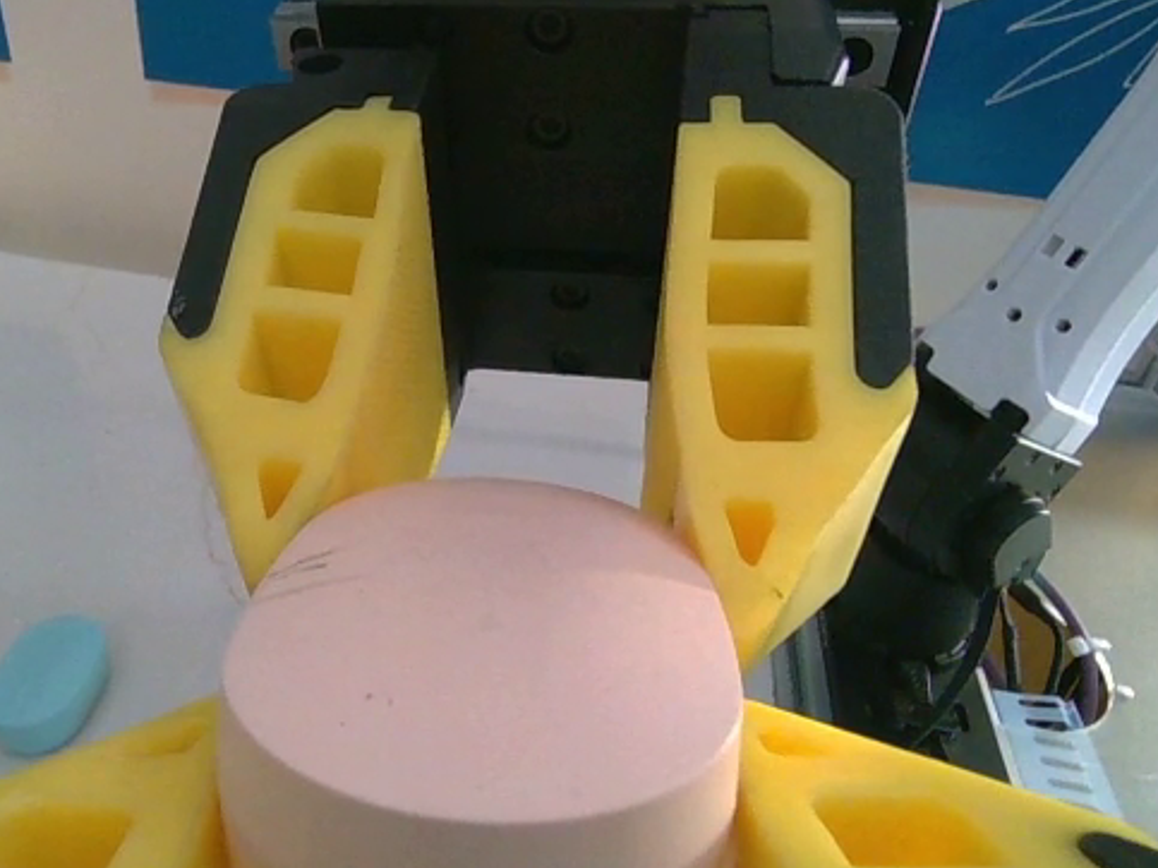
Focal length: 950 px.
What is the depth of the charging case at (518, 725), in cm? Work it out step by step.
Physical size ≈ 3.6 cm
Opposite edges: (221, 725), (742, 725)
Size in pixels = 742 - 221 = 521 px
Depth = focal length * physical size / size in pixels = 950 * 3.6 / 521 = 6.6 cm
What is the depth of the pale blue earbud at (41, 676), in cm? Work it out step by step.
Physical size ≈ 4.7 cm
Opposite edges: (8, 650), (91, 716)
Size in pixels = sqrt((91 - 8)^2 + (716 - 650)^2) = 106 px
Depth = focal length * physical size / size in pixels = 950 * 4.7 / 106 = 42.1 cm
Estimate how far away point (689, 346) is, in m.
0.10
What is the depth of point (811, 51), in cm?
11.5
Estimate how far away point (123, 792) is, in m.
0.07
